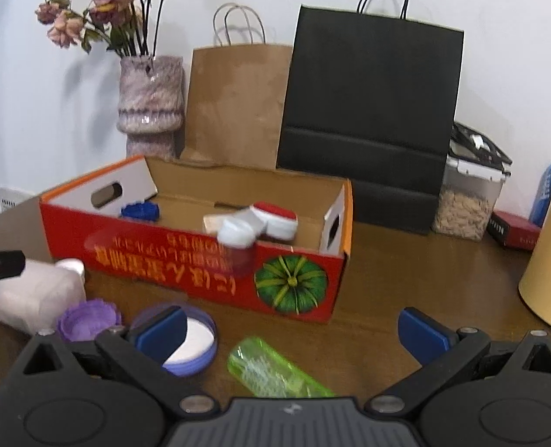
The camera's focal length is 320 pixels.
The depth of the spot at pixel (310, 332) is 0.256 meters.
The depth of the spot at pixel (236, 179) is 0.470 meters.
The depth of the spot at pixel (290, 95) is 0.459 meters.
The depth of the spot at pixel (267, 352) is 0.193 meters.
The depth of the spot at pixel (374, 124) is 0.439 meters.
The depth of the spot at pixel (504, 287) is 0.334 meters.
